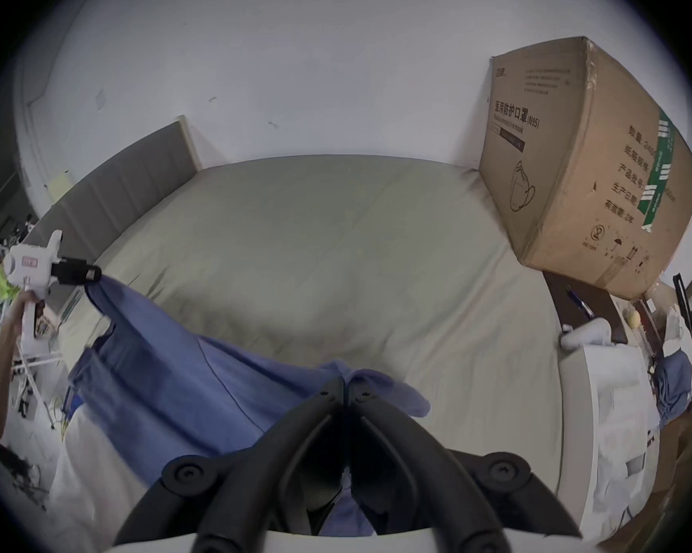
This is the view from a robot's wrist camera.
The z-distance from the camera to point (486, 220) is 50.7 cm.
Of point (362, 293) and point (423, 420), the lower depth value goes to point (423, 420).
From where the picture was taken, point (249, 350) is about 30.5 cm away.
